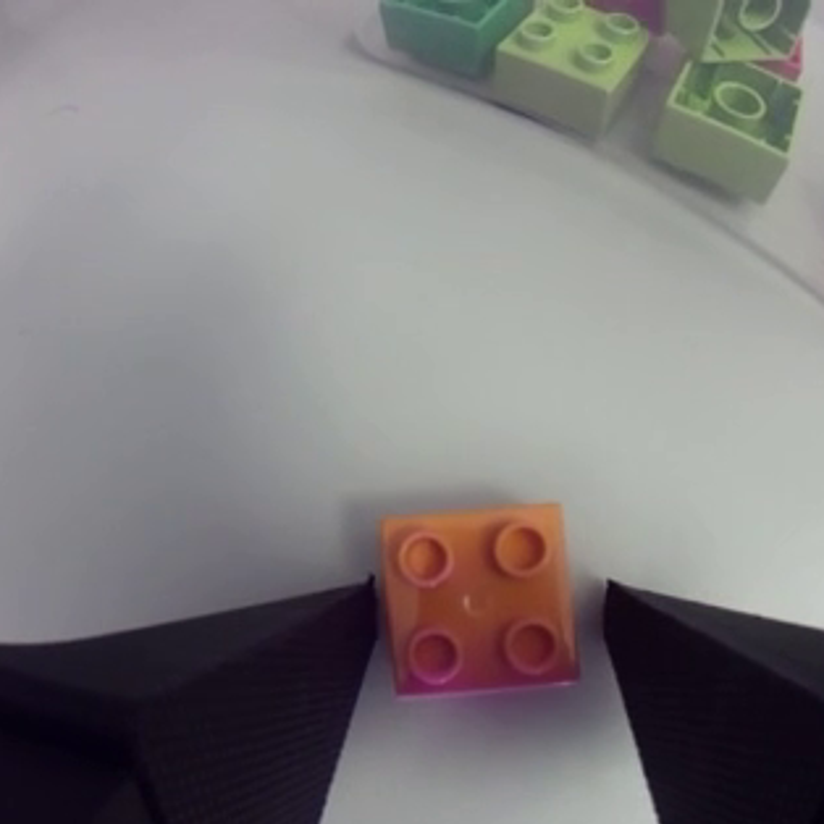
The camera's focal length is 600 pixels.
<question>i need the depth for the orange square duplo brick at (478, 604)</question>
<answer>96 mm</answer>
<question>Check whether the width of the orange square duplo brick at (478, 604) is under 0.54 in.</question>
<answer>no</answer>
